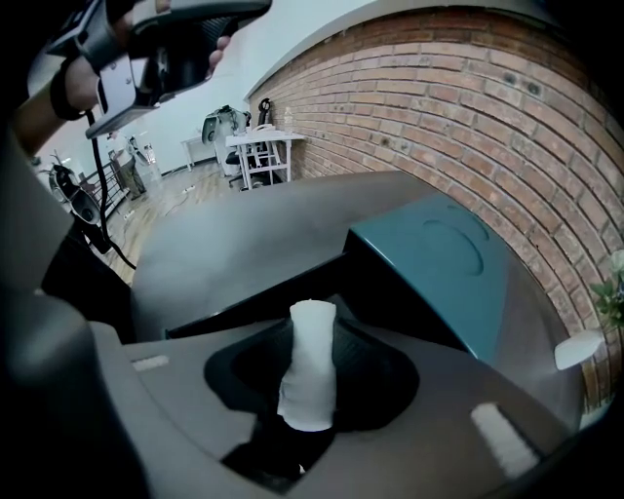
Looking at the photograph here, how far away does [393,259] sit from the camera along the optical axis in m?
0.105

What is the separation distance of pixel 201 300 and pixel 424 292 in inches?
8.90

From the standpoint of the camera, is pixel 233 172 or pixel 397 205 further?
pixel 233 172

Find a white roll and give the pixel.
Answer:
[306,380]

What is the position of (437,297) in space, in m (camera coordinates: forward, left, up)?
(0.083, -0.087, -0.036)

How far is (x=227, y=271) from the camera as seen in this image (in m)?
0.178

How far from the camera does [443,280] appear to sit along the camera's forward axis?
94mm

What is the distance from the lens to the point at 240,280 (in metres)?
0.171

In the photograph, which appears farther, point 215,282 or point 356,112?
point 356,112

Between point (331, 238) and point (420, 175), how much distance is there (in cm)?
49.8

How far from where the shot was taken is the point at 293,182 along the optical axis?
355 millimetres

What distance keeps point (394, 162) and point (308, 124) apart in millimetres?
816

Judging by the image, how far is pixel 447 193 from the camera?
1.260 ft

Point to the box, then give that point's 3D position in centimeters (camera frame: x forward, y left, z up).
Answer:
[380,288], at (11.9, -5.7, -3.7)

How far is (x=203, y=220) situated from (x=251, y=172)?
3.164ft

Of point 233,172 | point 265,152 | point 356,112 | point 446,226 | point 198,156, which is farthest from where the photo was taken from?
point 198,156

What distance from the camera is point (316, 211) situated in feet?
0.897

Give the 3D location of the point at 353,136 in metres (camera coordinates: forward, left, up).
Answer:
(0.649, -0.201, 0.575)

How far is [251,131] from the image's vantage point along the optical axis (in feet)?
3.858
